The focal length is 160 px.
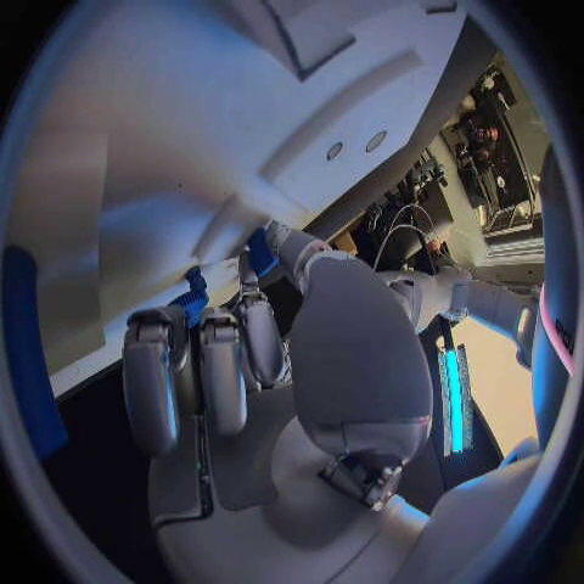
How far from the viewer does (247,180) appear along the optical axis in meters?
0.078

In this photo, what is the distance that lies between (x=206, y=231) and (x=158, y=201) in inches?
1.64

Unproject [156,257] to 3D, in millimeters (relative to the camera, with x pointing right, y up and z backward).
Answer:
(-73, 16, -73)

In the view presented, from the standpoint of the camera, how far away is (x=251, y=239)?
0.128 meters

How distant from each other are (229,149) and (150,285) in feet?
0.290

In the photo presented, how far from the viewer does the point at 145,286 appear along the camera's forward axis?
0.084 m

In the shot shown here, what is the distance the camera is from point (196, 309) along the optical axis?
0.155m

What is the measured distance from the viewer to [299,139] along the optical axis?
0.070m

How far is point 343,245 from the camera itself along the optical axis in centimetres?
194.6

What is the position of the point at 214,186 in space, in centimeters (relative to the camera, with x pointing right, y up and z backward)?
(-3.5, 4.0, -6.7)

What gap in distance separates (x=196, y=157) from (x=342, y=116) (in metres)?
0.071

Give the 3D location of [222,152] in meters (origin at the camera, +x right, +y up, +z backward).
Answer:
(-0.026, 0.045, -0.053)

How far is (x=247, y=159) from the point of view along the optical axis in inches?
2.59

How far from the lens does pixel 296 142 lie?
72 mm

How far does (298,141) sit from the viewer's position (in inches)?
2.80
